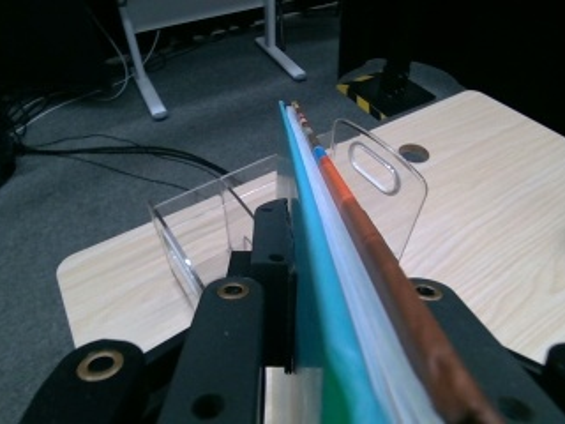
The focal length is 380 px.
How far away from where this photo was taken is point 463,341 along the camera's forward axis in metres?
0.062

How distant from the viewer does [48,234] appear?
1329 mm

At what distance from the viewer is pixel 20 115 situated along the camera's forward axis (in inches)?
71.52

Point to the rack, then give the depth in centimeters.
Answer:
(376, 177), 44.1 centimeters

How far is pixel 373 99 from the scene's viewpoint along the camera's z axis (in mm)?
1811

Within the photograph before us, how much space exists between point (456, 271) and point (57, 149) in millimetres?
1715

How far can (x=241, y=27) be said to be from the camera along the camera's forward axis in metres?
2.459

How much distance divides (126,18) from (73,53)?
1.014 ft

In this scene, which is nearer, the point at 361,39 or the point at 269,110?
the point at 361,39

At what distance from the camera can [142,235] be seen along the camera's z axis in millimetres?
515

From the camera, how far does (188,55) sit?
7.329 ft

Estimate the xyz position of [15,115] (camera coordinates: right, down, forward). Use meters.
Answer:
(-1.299, -0.467, 1.815)

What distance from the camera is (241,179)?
423 millimetres

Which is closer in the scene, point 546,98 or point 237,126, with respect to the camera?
point 546,98

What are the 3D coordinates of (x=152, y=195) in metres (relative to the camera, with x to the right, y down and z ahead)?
(-0.501, -0.065, 1.468)

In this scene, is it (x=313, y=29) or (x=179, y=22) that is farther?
(x=313, y=29)

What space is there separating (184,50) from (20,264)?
1571mm

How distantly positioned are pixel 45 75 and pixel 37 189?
0.610 m
